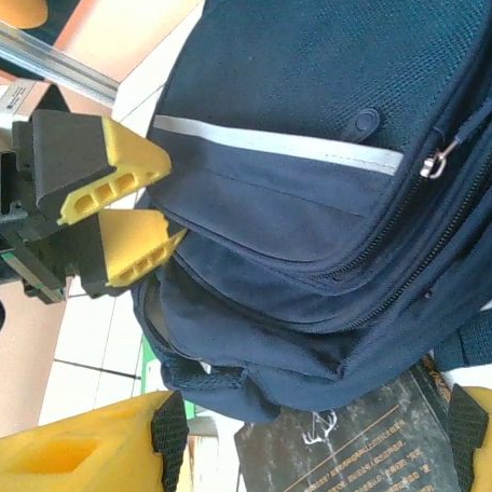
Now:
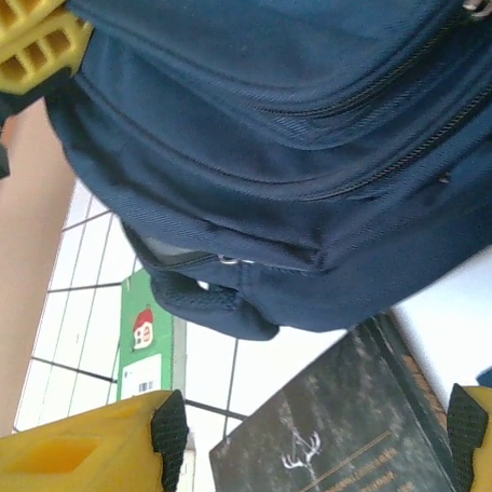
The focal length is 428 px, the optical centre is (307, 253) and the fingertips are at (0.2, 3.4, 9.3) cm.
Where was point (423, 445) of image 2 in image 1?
[428, 414]
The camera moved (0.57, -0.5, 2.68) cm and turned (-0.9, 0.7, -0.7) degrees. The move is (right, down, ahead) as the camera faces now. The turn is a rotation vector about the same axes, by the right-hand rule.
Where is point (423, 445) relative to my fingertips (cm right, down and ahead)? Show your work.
Same point in image 1: (428, 414)
Lens distortion: small
With the camera's turn undone = (428, 414) rotated by (0.9, -0.7, 0.7) degrees = (420, 407)
Disparity in y = 407 - 445 = -38 px
Pixels from centre = 407 - 253 = 154 px
Depth = (focal length · move down - pixels from centre · move ahead) / disparity = (428 · (-0.5) - 154 · 2.68) / (-38) = (-214 - 412.72) / (-38) = -626.72 / (-38) = 16.5 cm
Right of the camera = (x - centre x) · depth / focal length = (423 - 307) · 16.5 / 428 = 4.5 cm
Down from the camera = (y - centre y) · depth / focal length = (445 - 253) · 16.5 / 428 = 7.4 cm
Offset = (right, down, depth) - fingertips = (4.5, 7.4, 16.5) - (0.2, 3.4, 9.3) = (4.3, 4.0, 7.2) cm
If I closed now, would that point be between the fingertips? no
